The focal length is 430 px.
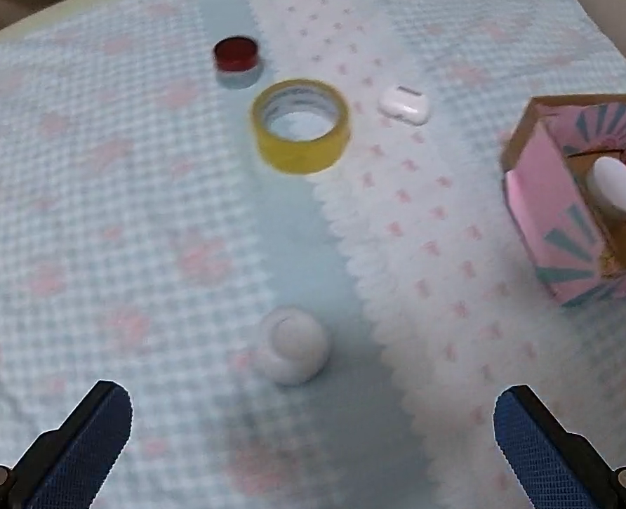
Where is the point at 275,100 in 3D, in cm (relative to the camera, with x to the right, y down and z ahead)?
(-4.1, -16.9, 45.5)

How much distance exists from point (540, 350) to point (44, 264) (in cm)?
50.7

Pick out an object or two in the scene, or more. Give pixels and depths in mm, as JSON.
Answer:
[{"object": "box", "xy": [554, 200], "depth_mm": 350}, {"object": "small white jar", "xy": [291, 352], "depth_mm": 346}]

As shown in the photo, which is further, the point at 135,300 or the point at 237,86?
the point at 237,86

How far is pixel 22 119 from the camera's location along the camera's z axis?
486mm

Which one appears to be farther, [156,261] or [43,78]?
[43,78]

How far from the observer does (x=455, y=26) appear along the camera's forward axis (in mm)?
553

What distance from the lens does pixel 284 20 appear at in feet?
1.805

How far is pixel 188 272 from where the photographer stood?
397mm

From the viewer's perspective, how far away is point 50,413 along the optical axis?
0.333 meters

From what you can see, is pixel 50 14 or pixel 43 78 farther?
pixel 50 14

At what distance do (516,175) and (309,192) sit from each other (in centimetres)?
21.2

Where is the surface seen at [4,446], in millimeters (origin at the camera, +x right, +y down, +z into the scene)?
(-302, 183, 312)

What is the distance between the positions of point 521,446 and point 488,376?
29.0 cm

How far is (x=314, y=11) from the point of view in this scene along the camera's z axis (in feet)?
1.832

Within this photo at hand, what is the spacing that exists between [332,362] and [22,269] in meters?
0.343

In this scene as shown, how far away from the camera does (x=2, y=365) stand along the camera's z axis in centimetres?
35.0

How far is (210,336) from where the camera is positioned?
372 mm
